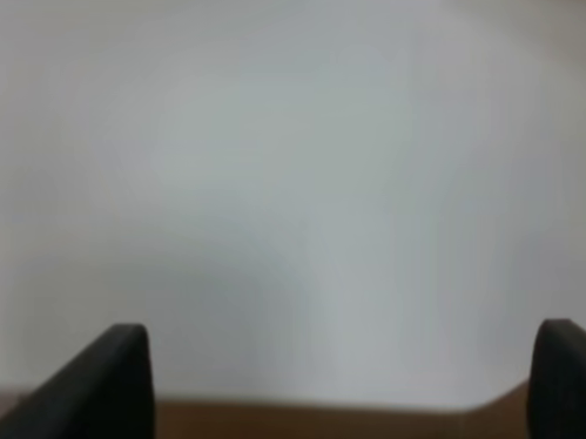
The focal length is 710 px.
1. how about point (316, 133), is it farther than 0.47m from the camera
no
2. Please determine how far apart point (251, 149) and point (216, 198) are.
Just about 2.7cm.
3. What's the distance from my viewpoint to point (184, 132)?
Estimated at 31.6cm.
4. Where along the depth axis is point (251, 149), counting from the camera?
Roughly 31.4cm.
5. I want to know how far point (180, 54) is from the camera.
32.0cm from the camera.
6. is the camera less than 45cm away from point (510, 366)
yes
